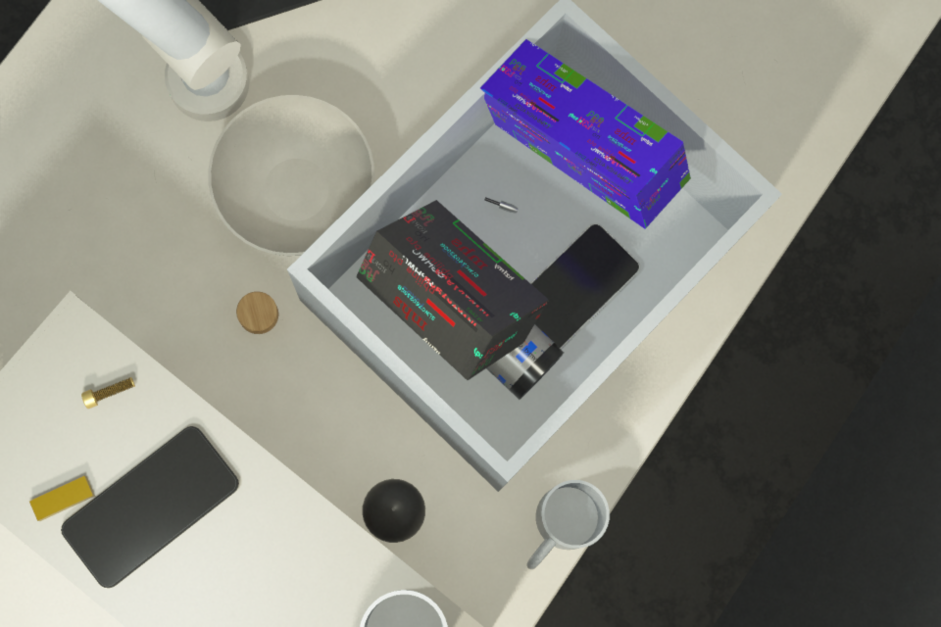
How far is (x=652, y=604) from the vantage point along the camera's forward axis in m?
2.57

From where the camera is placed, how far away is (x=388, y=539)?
159.3 centimetres

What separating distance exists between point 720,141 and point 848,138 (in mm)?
253

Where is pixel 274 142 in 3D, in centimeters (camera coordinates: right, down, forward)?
(-21.6, -18.9, 169.6)

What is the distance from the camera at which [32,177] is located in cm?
169.4

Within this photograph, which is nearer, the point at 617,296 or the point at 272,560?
the point at 272,560

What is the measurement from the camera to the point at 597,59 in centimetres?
160.3

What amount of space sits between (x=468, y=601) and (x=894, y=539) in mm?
570

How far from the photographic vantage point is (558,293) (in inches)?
66.16

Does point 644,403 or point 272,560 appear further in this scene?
point 644,403

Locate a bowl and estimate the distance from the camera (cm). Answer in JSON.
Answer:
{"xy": [287, 171], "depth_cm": 170.1}

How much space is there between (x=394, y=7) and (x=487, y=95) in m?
0.25

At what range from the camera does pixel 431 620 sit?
1.33m

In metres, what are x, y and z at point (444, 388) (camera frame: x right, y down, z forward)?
(-0.028, 0.081, 1.666)

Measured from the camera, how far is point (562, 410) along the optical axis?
4.916ft

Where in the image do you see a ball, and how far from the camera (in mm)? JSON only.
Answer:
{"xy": [393, 510], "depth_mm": 1578}

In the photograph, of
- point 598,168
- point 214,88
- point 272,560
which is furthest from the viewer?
point 214,88

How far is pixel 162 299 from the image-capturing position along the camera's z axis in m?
1.68

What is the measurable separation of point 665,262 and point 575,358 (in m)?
0.15
